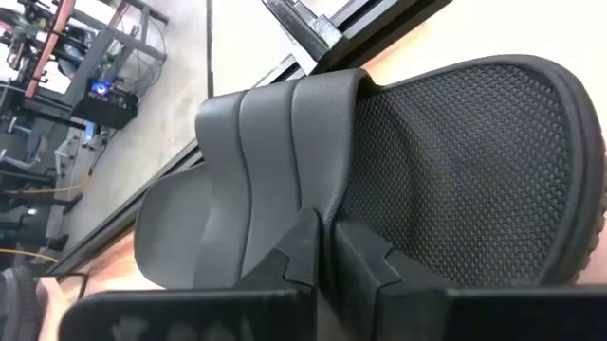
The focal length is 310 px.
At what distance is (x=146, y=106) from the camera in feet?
10.108

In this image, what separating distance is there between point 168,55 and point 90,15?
27.99 inches

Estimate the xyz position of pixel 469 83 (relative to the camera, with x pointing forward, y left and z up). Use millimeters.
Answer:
(104, -57, 29)

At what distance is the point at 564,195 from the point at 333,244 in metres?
0.065

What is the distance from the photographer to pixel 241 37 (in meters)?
2.028

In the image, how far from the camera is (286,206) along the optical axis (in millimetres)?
123

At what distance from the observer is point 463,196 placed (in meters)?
0.098

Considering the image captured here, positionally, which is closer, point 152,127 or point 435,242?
point 435,242

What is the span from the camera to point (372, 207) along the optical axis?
111mm

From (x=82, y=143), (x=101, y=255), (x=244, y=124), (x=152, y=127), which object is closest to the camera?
(x=244, y=124)

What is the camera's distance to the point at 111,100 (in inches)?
125.44

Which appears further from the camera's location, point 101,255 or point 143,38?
point 143,38

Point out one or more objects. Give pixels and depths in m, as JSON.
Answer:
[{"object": "black slide", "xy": [398, 162], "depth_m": 0.110}]

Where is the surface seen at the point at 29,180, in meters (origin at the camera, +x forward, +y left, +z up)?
(4.024, 3.564, -0.156)

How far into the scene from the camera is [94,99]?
10.144 feet

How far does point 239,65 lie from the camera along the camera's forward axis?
1956mm

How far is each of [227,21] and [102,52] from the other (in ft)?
5.477

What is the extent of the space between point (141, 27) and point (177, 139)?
155.9 cm
